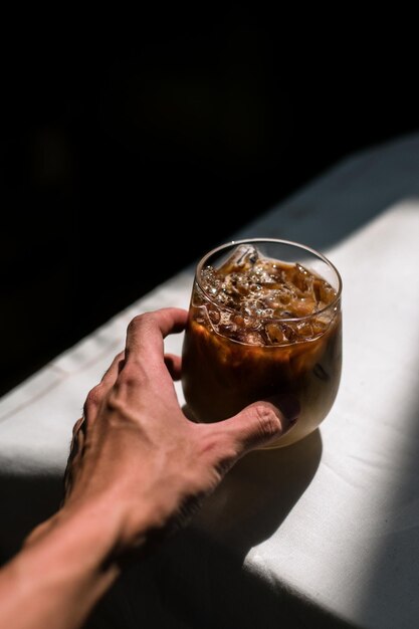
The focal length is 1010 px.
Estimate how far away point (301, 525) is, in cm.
51.9
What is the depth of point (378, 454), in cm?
55.9
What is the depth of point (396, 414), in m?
0.586
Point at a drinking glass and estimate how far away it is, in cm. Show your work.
Pixel: (262, 333)
Edge pixels: (268, 445), (276, 240)
Apparent span = √((276 − 268)² + (445 − 240)²) = 205 px
Physical span ≈ 10.8 cm
Depth = focal length × physical span ÷ apparent span = 1010 × 10.8 ÷ 205 = 53.2 cm
